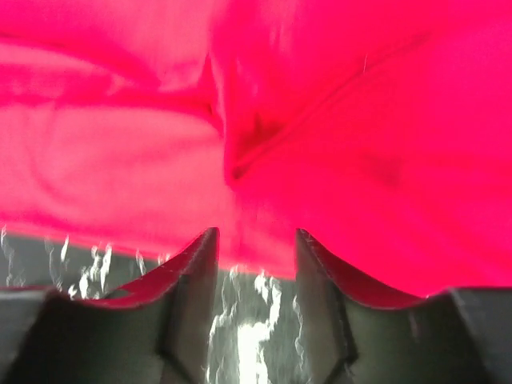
**Question:** Say the depth of the crimson cloth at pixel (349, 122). Roughly is fine.
**Answer:** 0.17 m.

**Question:** Should the end effector go left or right so it's aligned with the crimson cloth?
**Answer:** Right.

